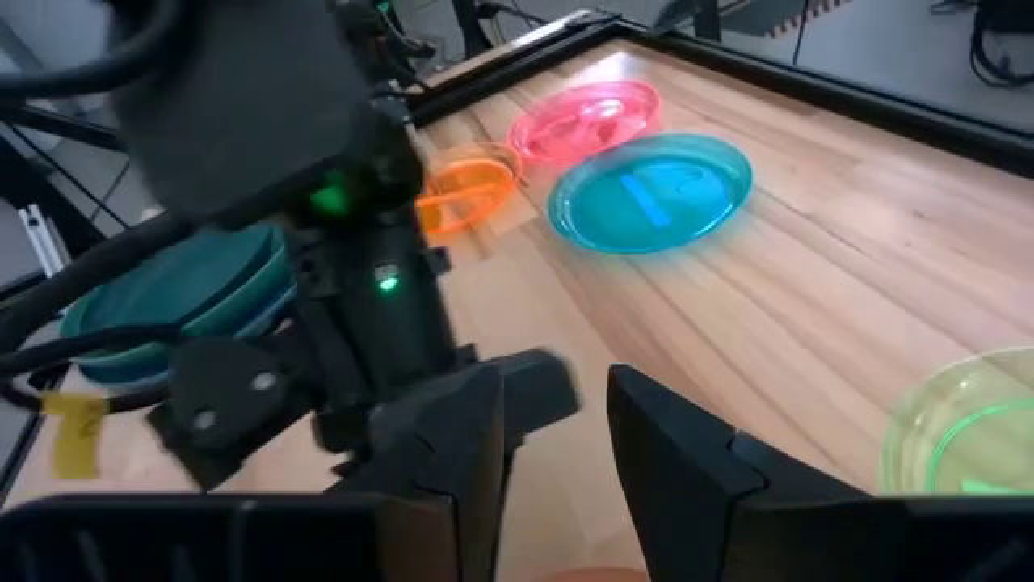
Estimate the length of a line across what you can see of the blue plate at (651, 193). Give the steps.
Real span ≈ 15.7 cm
Opposite edges: (553, 222), (750, 166)
Span in pixels = √((750 - 553)² + (222 - 166)²) = 205 px
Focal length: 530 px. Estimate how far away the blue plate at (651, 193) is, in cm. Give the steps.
Distance = focal length × real span / span in pixels = 530 × 15.7 / 205 = 40.6 cm
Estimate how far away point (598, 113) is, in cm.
56.1
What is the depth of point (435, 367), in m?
0.18
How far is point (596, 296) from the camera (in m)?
0.36
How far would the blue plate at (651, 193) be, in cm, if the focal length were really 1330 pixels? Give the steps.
Distance = focal length × real span / span in pixels = 1330 × 15.7 / 205 = 101.9 cm
